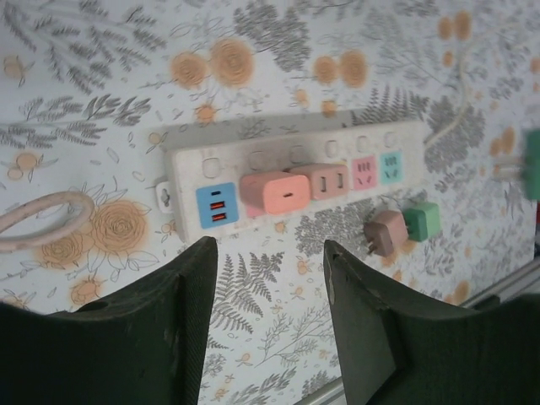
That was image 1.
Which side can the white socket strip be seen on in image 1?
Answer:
right
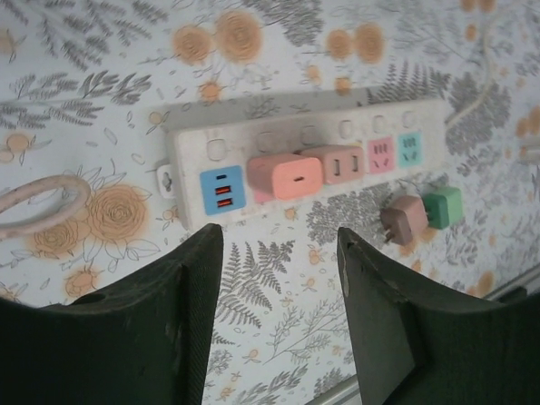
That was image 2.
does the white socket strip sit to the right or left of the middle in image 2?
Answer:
right
